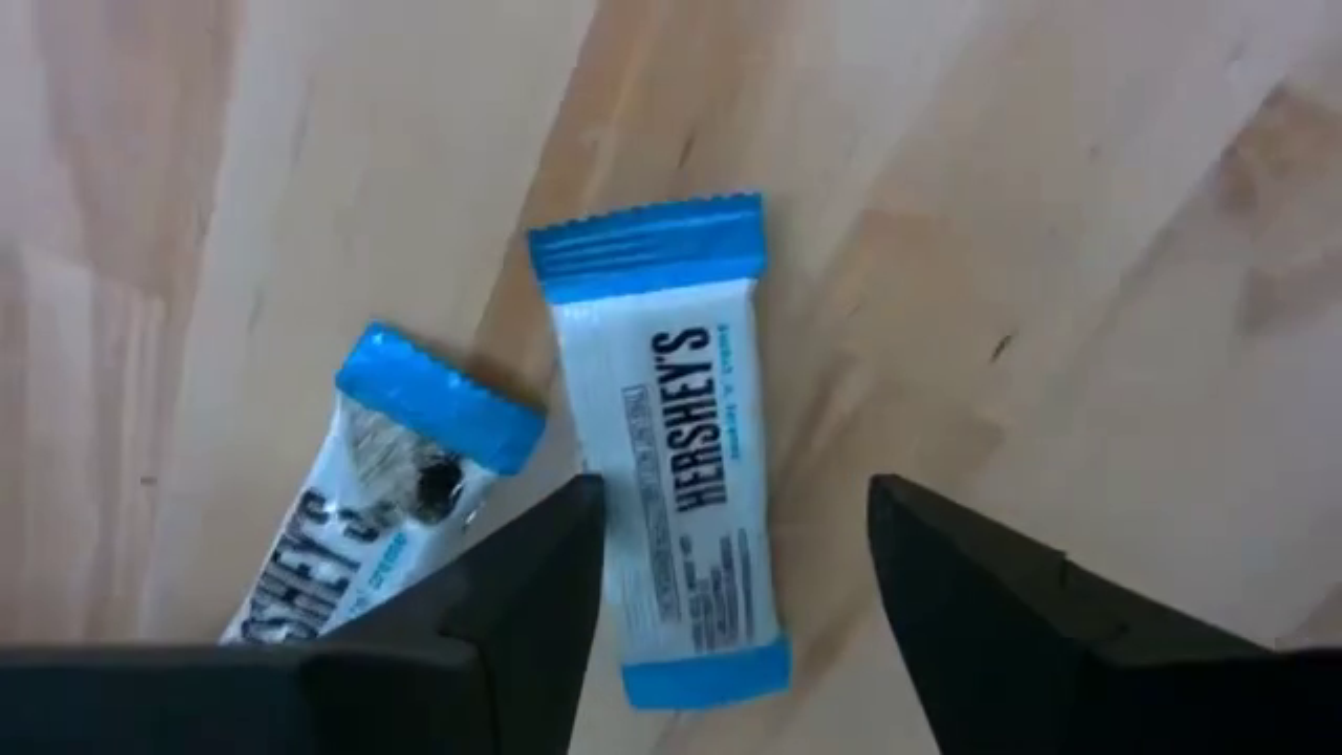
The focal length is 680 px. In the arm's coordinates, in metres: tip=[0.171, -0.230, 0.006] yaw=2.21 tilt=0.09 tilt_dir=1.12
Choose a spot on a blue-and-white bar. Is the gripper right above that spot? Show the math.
Blue-and-white bar: at (684, 451)
Where the gripper would land: (736, 487)
Offset right in the image ~ -0.008 m
Offset up in the image ~ 0.007 m
Image right, in the arm's axes = (cos(yaw), sin(yaw)) = (cos(2.21), sin(2.21)) = (-0.597, 0.803)
Image up, in the arm's axes = (-sin(yaw), cos(yaw)) = (-0.803, -0.597)
Move = offset right * image right + offset up * image up = -0.008 * (-0.597, 0.803) + 0.007 * (-0.803, -0.597) = (-0.001, -0.011) m
Goal = tip + move = (0.171, -0.230) + (-0.001, -0.011) = (0.170, -0.241) m
Length of the move = sqrt((-0.001)**2 + (-0.011)**2) = 0.011 m
Lined up (within 0.02 m)? 0.011 < 0.02, so yes
